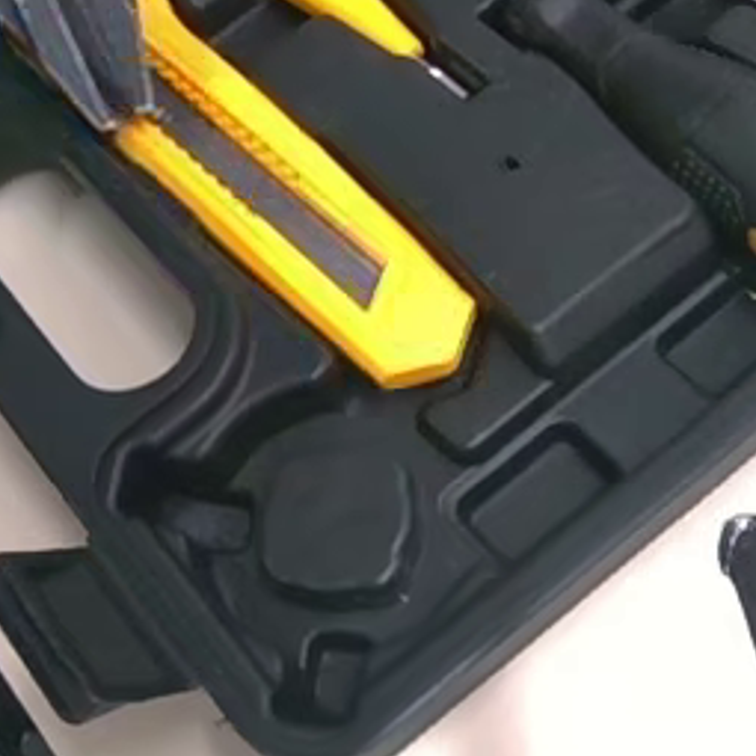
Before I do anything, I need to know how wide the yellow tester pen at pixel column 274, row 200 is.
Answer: 2.8cm.
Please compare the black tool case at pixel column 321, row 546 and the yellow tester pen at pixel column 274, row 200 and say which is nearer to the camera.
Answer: The black tool case.
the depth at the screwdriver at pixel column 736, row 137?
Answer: 20.3cm.
